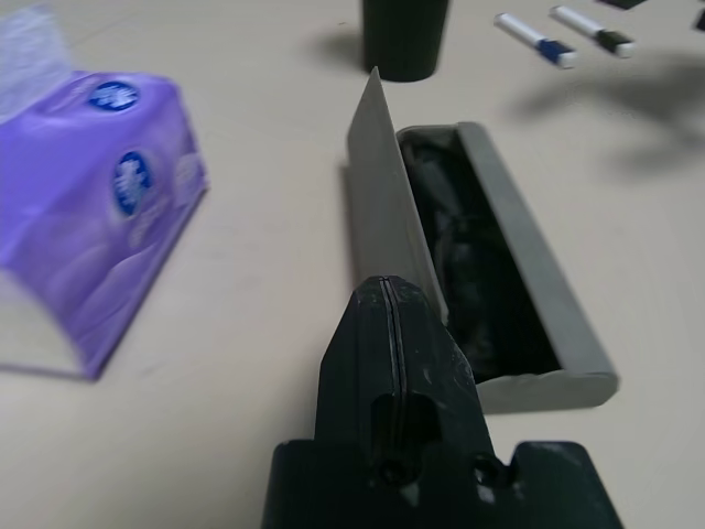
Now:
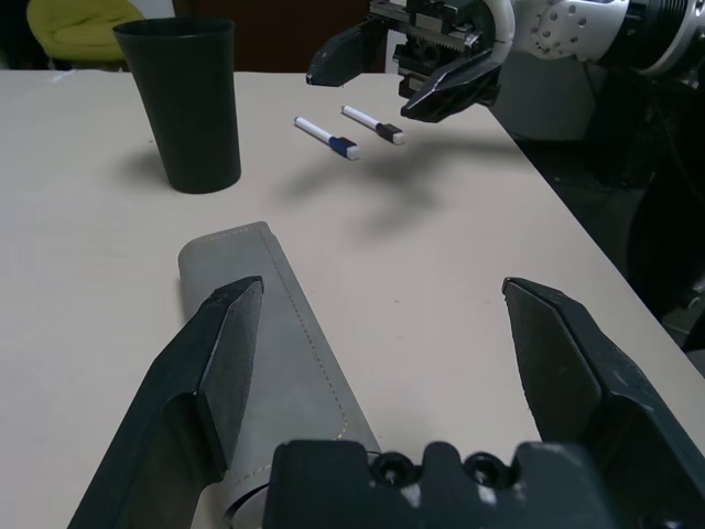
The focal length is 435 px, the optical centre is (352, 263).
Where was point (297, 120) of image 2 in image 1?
[501, 17]
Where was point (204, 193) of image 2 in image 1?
[398, 81]
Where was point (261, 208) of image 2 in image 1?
[460, 107]
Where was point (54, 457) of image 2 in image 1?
[264, 305]
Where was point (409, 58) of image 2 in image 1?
out of view
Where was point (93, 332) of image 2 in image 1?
[294, 199]
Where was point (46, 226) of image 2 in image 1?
[248, 93]
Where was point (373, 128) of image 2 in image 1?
[592, 35]
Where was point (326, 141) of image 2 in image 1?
[534, 44]
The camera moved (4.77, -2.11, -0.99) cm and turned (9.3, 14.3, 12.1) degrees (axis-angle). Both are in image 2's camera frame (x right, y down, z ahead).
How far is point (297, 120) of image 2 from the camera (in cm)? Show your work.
Match in image 1: (501, 17)
Lens distortion: small
Corrected for the turn = (501, 17) rotated by (-9.3, -14.3, -12.1) degrees = (340, 98)
Disparity in x = 340 − 297 = 43 px
Pixels from centre = 340 − 352 = -12 px
Depth = (focal length × move right − pixels from centre × move ahead) / disparity = (435 × 4.77 − (-12) × (-0.99)) / 43 = (2074.95 − 11.88) / 43 = 2063.07 / 43 = 48.0 cm
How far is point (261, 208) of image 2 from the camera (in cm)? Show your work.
Match in image 1: (460, 107)
Lens distortion: small
Corrected for the turn = (460, 107) rotated by (-9.3, -14.3, -12.1) degrees = (322, 179)
Disparity in x = 322 − 261 = 61 px
Pixels from centre = 322 − 352 = -30 px
Depth = (focal length × move right − pixels from centre × move ahead) / disparity = (435 × 4.77 − (-30) × (-0.99)) / 61 = (2074.95 − 29.7) / 61 = 2045.25 / 61 = 33.5 cm
